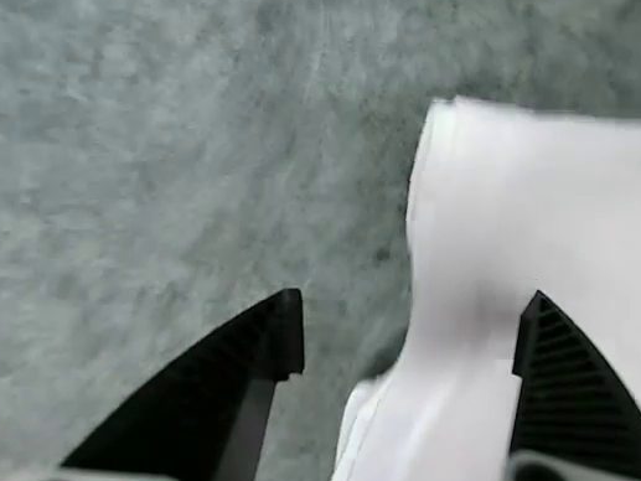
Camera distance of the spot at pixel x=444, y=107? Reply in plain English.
The camera is 5.4 inches from the spot at pixel x=444, y=107.
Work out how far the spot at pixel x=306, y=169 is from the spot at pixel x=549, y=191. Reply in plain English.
About 2.4 inches, straight-line.
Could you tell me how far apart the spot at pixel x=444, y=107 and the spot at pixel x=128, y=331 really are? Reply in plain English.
approx 4.0 inches
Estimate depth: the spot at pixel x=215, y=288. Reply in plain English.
6.1 inches from the camera.
